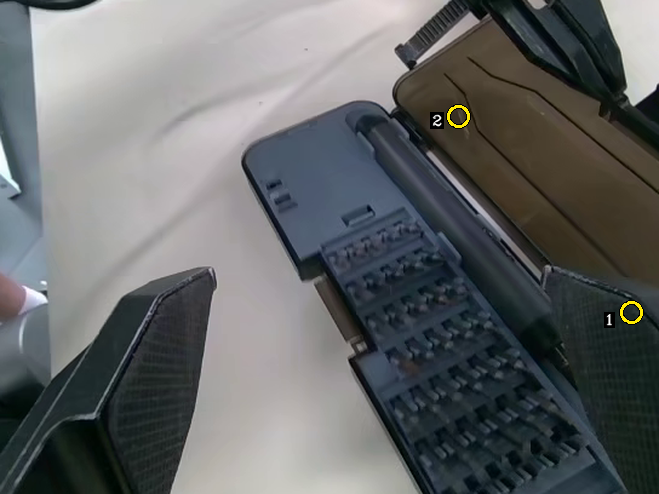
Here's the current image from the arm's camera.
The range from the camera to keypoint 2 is 22.9 cm.
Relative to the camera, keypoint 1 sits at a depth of 7.3 cm.
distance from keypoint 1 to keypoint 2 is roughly 17.2 cm
